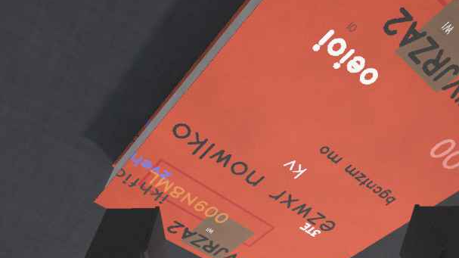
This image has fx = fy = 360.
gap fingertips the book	7 centimetres
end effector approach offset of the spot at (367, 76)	7 centimetres
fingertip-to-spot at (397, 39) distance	9 centimetres
